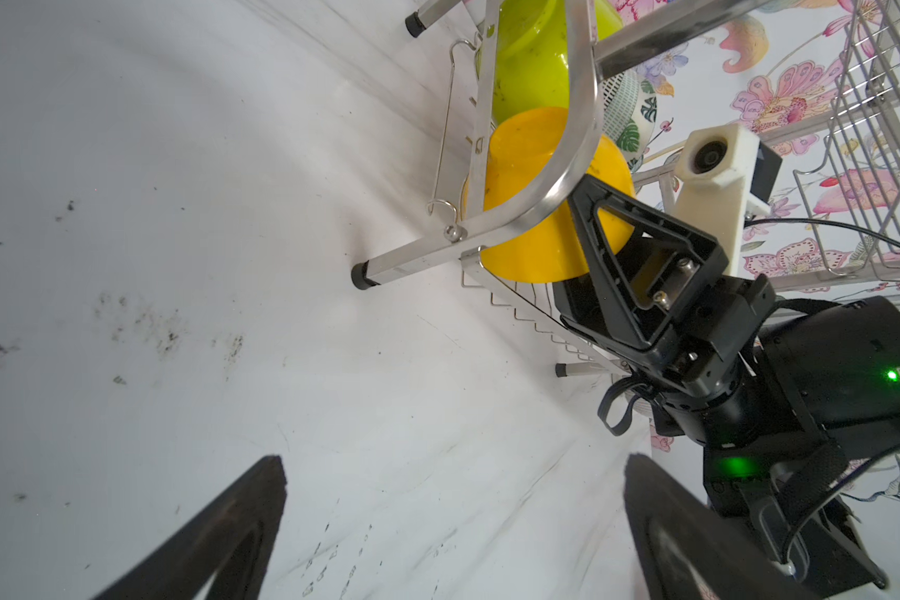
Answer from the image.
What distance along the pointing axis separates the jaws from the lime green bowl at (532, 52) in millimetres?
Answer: 212 millimeters
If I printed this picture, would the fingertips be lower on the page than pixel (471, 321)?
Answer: Yes
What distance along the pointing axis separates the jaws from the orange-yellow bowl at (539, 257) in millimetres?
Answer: 117 millimeters
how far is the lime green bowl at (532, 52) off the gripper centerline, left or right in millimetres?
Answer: Right 55 millimeters
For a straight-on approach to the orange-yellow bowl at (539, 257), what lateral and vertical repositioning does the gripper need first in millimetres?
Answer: Right 48 millimeters, then up 9 millimeters
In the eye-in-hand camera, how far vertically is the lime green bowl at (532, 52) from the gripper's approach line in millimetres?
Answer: Up 107 millimeters
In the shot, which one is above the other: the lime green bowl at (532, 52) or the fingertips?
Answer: The lime green bowl at (532, 52)
